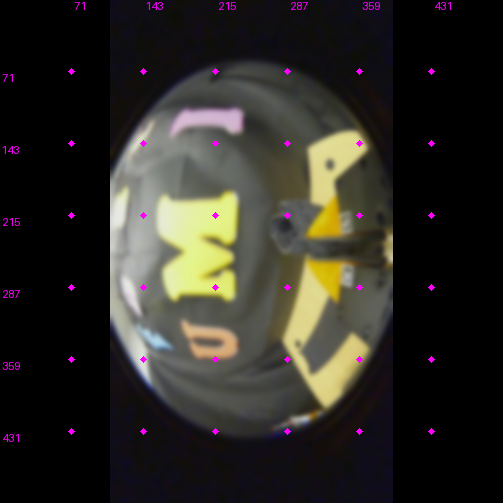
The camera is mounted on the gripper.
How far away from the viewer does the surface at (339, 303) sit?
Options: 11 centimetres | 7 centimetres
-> 7 centimetres
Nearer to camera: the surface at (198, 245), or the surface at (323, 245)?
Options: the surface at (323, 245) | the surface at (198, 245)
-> the surface at (323, 245)
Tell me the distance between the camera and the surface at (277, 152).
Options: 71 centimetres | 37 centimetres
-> 37 centimetres
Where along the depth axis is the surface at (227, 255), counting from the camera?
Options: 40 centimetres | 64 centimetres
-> 40 centimetres
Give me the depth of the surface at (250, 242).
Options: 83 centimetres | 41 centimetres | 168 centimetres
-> 41 centimetres
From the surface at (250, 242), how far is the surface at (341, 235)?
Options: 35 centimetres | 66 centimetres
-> 35 centimetres
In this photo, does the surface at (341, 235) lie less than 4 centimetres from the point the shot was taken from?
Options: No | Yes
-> No
